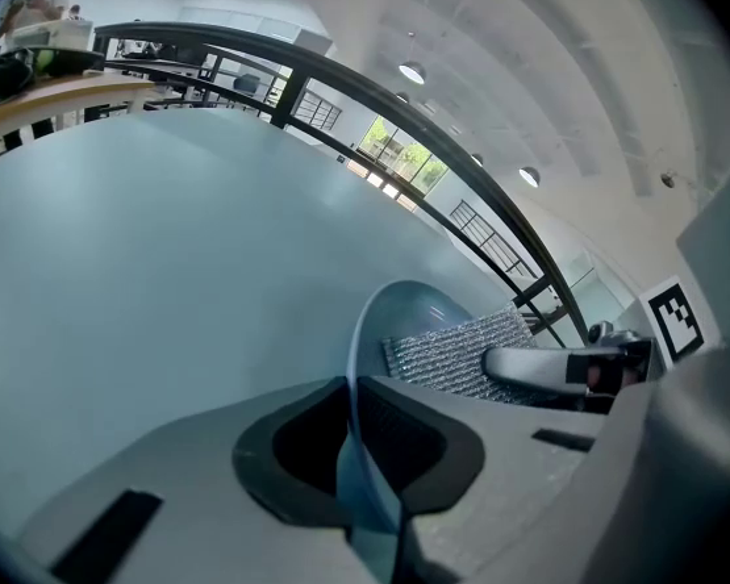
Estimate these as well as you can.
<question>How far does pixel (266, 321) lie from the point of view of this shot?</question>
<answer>0.13m.</answer>
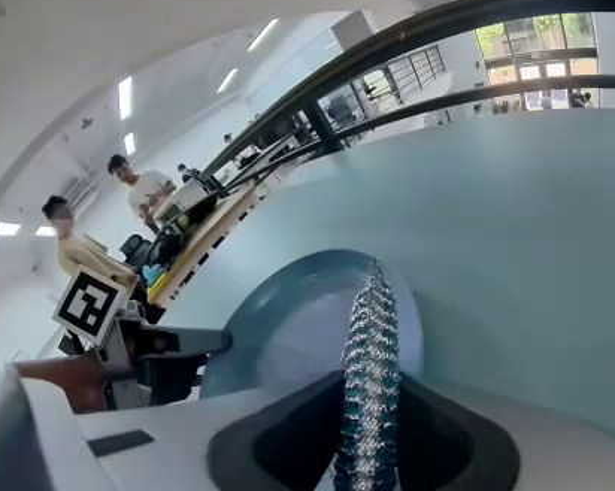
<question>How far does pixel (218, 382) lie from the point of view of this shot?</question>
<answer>0.24m.</answer>
